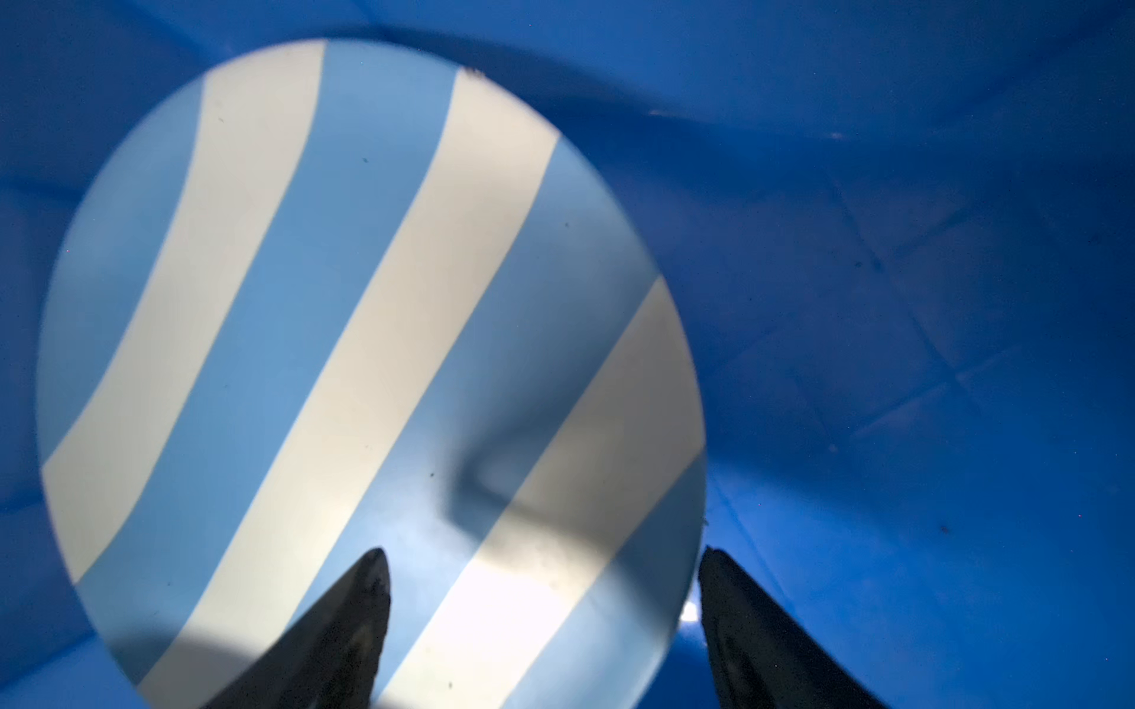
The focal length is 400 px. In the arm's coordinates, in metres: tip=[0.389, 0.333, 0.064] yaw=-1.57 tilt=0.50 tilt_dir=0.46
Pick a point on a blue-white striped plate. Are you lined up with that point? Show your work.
Blue-white striped plate: pixel (364, 345)
Going straight down, the gripper lands at: (550, 553)
Error right in the image ≈ -0.052 m
Error up in the image ≈ 0.050 m
Image right, in the arm's axes = (cos(yaw), sin(yaw)) = (cos(-1.57), sin(-1.57)) = (0.001, -1.000)
Image up, in the arm's axes = (-sin(yaw), cos(yaw)) = (1.000, 0.001)
Move = error right × image right + error up × image up = -0.052 × (0.001, -1.000) + 0.050 × (1.000, 0.001) = (0.050, 0.052) m
Goal = tip + move = (0.389, 0.333) + (0.050, 0.052) = (0.439, 0.385) m
Length of the move = √(0.050² + 0.052²) = 0.072 m
Lined up (within 0.02 m)? 0.072 ≥ 0.02, so no
